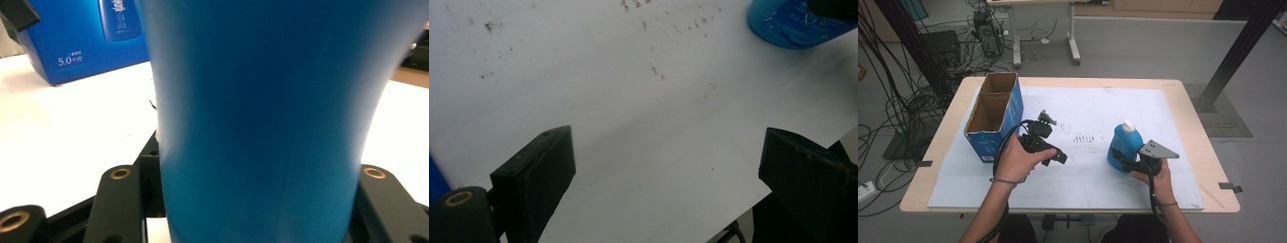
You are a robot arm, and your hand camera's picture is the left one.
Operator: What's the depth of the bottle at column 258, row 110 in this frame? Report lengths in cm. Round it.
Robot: 4 centimeters
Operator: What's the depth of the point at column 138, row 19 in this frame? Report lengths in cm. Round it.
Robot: 37 centimeters
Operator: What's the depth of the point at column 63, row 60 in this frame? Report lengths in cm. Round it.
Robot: 32 centimeters
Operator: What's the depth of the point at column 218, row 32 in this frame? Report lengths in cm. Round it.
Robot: 4 centimeters
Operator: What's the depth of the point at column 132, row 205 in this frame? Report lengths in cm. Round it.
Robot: 6 centimeters
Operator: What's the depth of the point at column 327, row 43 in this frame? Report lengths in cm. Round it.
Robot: 4 centimeters
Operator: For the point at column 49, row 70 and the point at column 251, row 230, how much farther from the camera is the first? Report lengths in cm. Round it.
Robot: 25 centimeters
